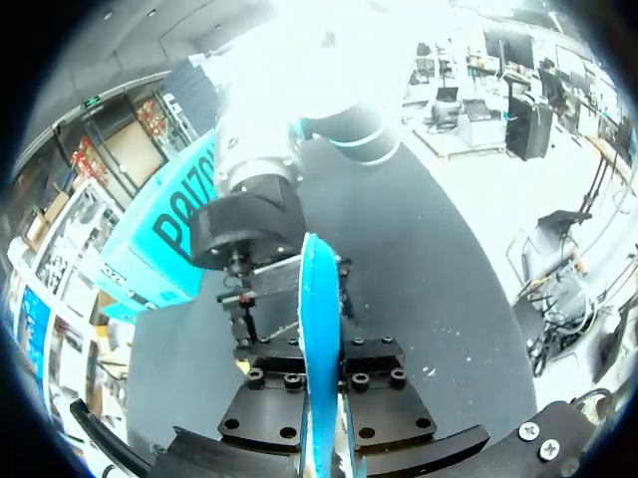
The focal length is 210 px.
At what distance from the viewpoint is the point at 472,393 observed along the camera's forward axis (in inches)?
4.58

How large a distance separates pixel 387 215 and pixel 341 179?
12.7 centimetres

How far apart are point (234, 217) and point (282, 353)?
0.285ft

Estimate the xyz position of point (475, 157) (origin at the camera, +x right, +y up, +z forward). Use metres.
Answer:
(1.235, 0.716, 1.300)

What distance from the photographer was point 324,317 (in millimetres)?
81

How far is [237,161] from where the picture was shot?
0.537 feet

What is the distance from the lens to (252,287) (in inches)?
6.75

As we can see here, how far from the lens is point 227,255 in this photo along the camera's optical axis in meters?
0.136

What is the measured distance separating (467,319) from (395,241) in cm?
12.5

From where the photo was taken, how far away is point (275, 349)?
8.1 cm

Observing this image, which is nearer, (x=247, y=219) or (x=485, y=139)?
(x=247, y=219)

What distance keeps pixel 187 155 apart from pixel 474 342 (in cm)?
53.6

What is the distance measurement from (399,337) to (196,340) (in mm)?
275

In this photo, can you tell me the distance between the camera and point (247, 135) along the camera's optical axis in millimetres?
164

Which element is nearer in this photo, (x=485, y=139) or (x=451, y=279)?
(x=451, y=279)

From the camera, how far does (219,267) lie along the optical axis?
0.504 ft

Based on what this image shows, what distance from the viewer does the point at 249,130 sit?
16.5cm

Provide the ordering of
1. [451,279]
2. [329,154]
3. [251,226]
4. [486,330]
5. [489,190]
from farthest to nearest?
[489,190] → [329,154] → [451,279] → [486,330] → [251,226]

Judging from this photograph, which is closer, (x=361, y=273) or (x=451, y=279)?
(x=451, y=279)

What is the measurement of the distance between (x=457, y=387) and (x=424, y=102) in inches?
124.49

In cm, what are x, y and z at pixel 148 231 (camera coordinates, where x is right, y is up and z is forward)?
(-25.6, 1.9, 22.6)

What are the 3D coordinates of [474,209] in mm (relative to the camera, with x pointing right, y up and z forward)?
(915, 216, 1045)

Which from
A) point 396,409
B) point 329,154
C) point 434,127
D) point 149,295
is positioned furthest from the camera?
point 434,127
